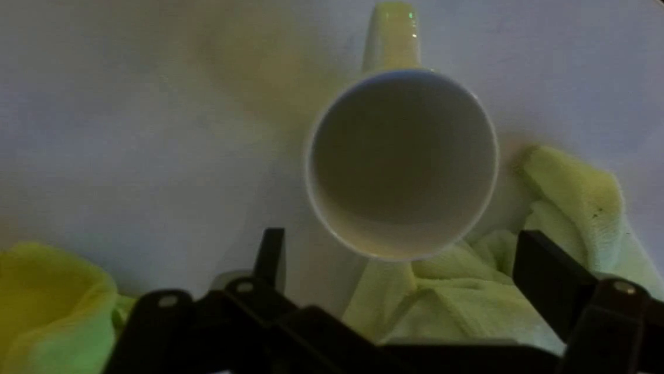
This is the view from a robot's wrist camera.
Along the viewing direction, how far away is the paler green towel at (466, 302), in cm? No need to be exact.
~25 cm
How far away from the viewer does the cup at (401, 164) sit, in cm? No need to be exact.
~28 cm
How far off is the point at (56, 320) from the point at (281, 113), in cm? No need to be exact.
~18 cm
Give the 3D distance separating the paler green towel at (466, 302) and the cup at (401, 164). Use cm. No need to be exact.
~9 cm
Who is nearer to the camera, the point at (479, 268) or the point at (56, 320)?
The point at (56, 320)
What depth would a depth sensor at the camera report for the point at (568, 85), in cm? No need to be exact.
~28 cm
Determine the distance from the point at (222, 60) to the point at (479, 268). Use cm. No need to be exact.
~21 cm
